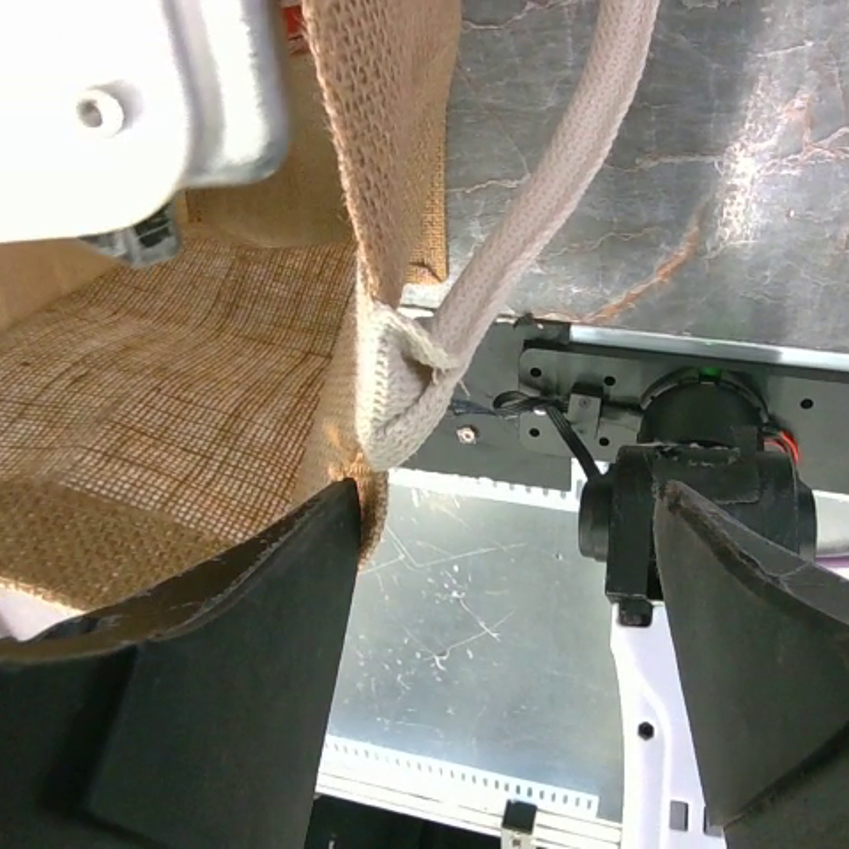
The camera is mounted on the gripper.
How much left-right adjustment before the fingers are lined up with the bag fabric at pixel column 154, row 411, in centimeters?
Should be 10.6 centimeters to the left.
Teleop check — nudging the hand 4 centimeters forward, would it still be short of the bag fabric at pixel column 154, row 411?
yes
